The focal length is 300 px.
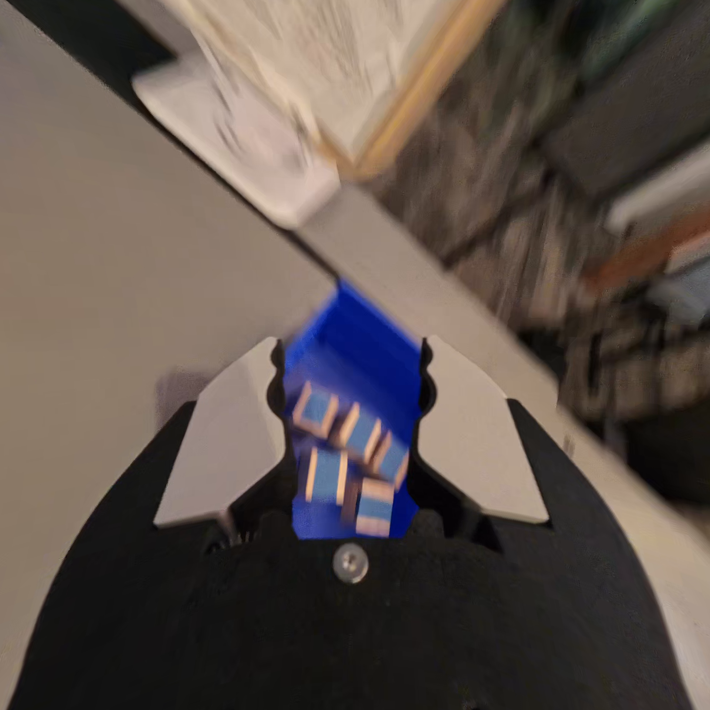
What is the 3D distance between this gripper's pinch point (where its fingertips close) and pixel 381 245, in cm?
37.5

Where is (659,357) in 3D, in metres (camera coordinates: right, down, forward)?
(2.874, 0.026, 2.815)

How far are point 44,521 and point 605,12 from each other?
667.1cm

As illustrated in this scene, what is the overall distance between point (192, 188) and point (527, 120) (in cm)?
405.5

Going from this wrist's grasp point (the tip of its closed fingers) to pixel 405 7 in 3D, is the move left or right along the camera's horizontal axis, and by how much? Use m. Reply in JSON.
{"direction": "right", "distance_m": 0.039}

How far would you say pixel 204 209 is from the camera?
1.164 ft

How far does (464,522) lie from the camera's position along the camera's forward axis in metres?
0.064

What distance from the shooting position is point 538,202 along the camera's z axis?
2.544 m

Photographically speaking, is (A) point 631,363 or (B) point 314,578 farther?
(A) point 631,363

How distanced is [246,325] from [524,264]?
2.338 m

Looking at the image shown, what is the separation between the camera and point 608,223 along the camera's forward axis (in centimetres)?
328.3

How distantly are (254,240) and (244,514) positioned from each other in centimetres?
37.1

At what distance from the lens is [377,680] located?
39 millimetres

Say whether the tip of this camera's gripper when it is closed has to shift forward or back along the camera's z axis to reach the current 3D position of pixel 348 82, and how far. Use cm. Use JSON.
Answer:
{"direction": "forward", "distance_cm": 11.0}

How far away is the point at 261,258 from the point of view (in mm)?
371

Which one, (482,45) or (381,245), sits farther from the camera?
(482,45)

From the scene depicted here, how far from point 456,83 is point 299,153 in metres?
3.090

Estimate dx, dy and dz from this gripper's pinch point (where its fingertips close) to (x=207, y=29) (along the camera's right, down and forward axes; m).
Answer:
(-0.124, -0.270, 0.107)

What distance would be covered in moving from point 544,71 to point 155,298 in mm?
5801

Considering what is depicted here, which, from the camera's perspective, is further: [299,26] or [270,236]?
[270,236]

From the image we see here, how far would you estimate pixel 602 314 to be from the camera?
2.487m

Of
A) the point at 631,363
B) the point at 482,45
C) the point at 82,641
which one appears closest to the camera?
the point at 82,641

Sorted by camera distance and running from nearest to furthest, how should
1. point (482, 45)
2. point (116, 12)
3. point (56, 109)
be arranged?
point (56, 109) → point (116, 12) → point (482, 45)

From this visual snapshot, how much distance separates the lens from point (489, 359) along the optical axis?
0.520 meters

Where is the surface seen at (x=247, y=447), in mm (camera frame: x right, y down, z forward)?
(-28, 24, 76)

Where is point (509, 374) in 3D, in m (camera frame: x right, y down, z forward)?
(0.277, 0.034, 0.534)

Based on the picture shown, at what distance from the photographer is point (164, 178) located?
34.3cm
